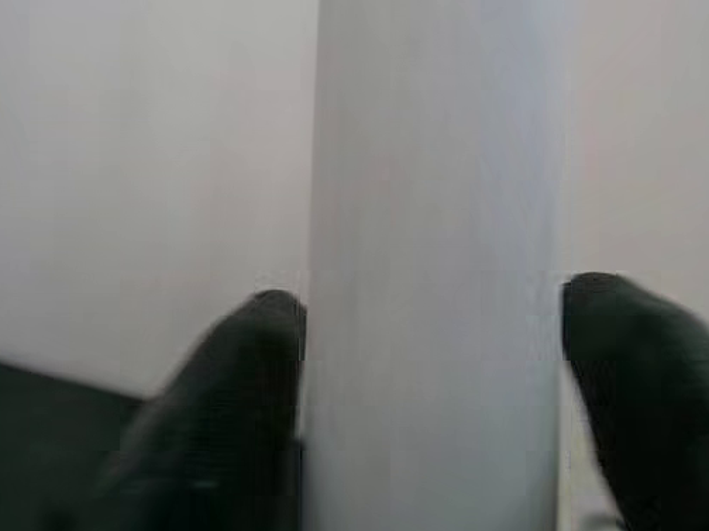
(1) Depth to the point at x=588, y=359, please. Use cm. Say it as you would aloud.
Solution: eight centimetres
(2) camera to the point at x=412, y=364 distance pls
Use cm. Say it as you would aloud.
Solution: seven centimetres
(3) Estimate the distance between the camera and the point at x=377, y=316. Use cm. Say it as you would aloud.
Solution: seven centimetres
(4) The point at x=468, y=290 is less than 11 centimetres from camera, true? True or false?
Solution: true
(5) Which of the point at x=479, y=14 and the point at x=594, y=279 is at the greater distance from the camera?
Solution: the point at x=594, y=279
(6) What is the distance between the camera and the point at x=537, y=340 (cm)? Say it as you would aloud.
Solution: seven centimetres
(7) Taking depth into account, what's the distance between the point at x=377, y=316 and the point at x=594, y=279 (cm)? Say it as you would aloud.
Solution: four centimetres
